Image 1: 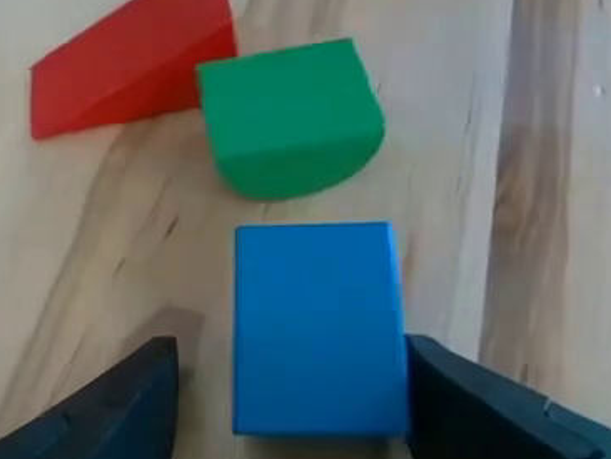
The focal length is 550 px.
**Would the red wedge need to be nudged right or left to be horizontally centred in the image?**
right

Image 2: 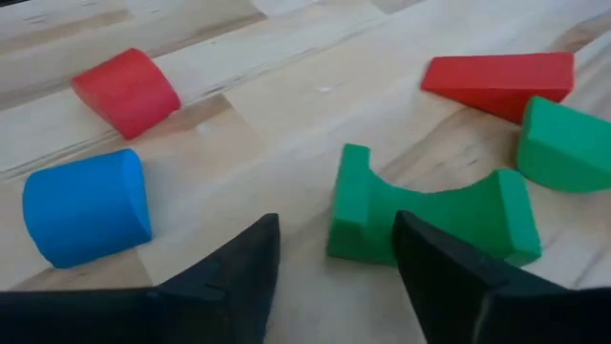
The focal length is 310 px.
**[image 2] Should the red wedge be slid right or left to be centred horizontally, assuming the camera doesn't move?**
left

